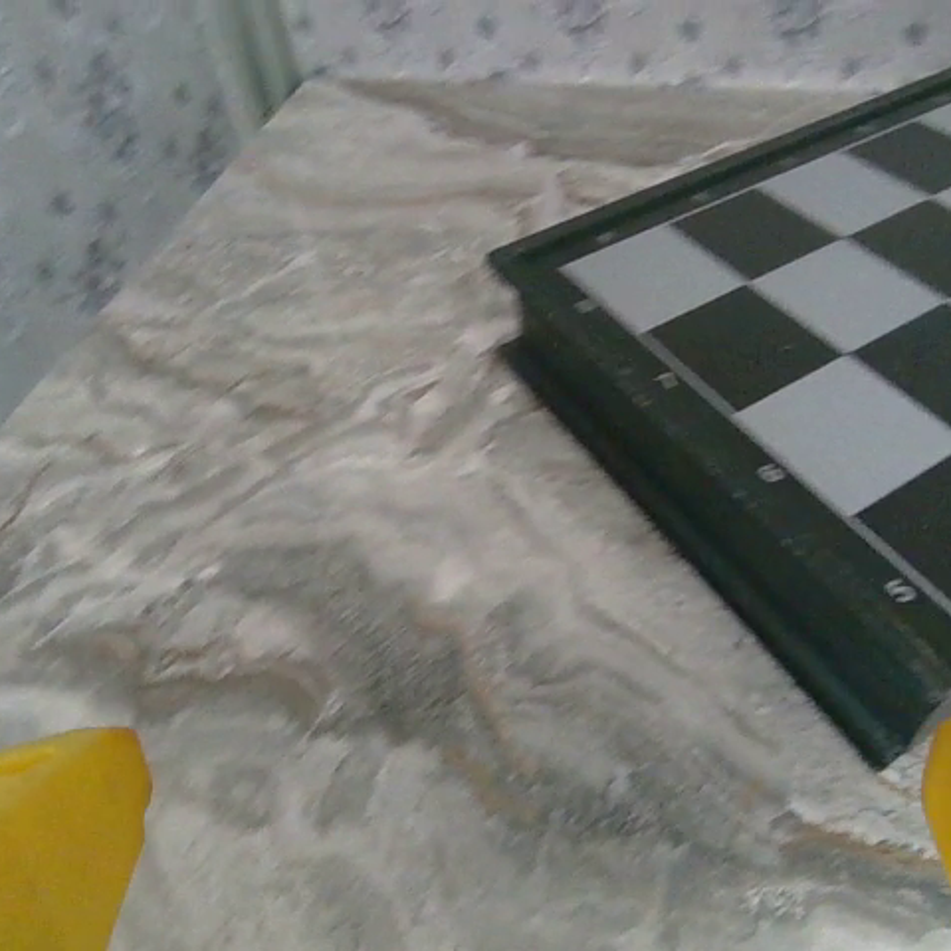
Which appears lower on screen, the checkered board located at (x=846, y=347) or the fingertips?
The fingertips
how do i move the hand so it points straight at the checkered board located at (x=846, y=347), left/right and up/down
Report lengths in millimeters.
88 mm to the right; 12 mm up
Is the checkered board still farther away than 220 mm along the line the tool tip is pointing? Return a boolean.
False
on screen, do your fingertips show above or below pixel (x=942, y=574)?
Below
